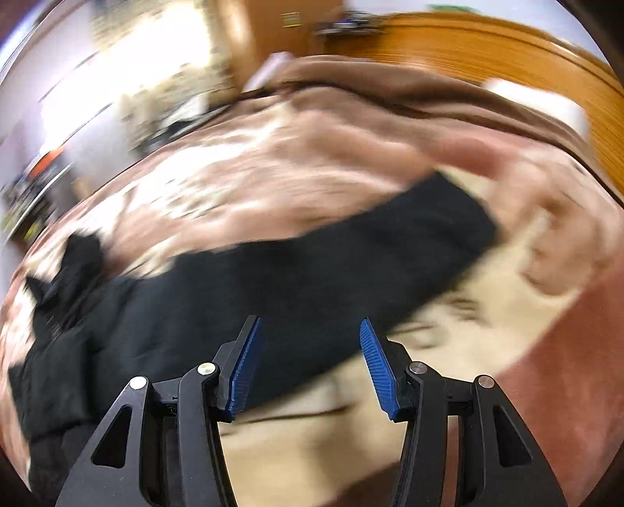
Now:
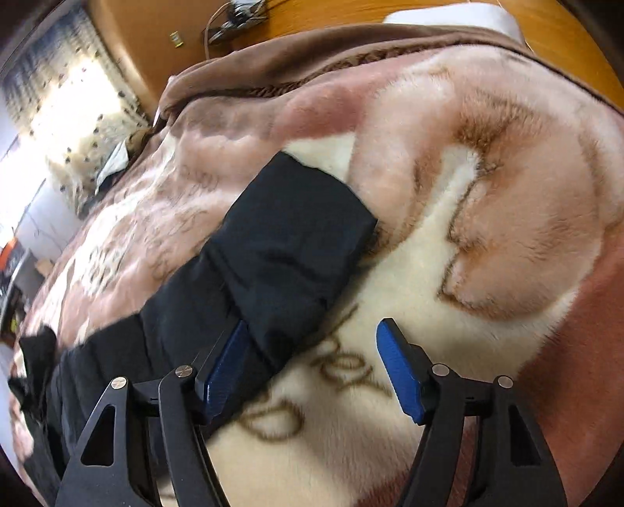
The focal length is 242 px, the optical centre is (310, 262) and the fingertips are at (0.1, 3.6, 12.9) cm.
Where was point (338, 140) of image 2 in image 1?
[476, 177]
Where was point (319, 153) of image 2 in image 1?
[463, 180]
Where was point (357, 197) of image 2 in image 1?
[486, 215]
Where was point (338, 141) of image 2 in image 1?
[476, 178]
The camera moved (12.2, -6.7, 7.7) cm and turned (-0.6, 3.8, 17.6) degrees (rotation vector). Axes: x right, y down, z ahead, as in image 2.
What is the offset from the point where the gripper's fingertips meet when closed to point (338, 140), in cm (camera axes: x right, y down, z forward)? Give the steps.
In image 1: (476, 177)
Lens distortion: too large to triangulate
Depth by eye ≈ 15.2 cm
Right of the camera ≈ 1.9 cm
Down from the camera ≈ -8.5 cm
From the fingertips = (right, down, depth) − fingertips = (1.9, -8.5, 15.2) − (0.1, 3.6, 12.9) = (1.8, -12.1, 2.3) cm
Would the fingertips close on that exact spot? no
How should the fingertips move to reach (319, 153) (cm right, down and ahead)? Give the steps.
In image 1: (463, 180)
Lens distortion: too large to triangulate
Depth by eye ≈ 16.7 cm
Right of the camera ≈ 0.6 cm
Down from the camera ≈ -8.2 cm
From the fingertips = (right, down, depth) − fingertips = (0.6, -8.2, 16.7) − (0.1, 3.6, 12.9) = (0.5, -11.8, 3.8) cm
Would the fingertips close on that exact spot? no
